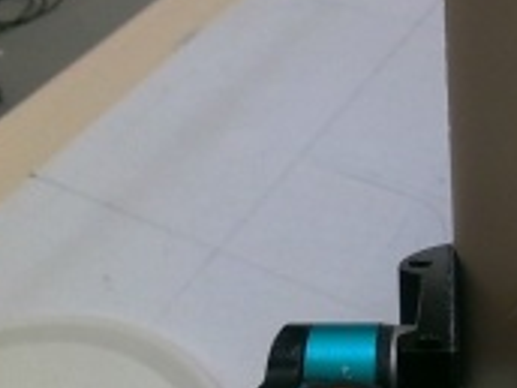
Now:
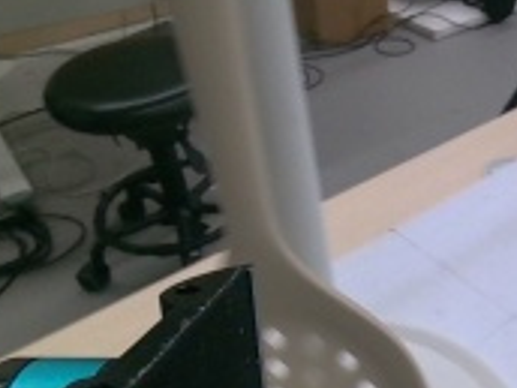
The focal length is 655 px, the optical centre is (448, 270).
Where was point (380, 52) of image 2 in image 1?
out of view
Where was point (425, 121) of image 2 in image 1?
hidden
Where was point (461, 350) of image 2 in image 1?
[132, 330]
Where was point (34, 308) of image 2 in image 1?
out of view
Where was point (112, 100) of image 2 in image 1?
out of view
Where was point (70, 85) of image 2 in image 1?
out of view
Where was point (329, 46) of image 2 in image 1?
out of view
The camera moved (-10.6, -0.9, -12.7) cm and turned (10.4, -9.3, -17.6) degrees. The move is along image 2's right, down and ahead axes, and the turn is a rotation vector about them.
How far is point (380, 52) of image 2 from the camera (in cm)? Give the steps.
Match in image 1: out of view, so can't triangulate
Depth ≈ 223.0 cm
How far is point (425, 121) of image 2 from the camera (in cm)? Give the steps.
Match in image 1: hidden, so can't triangulate
Depth ≈ 190.2 cm
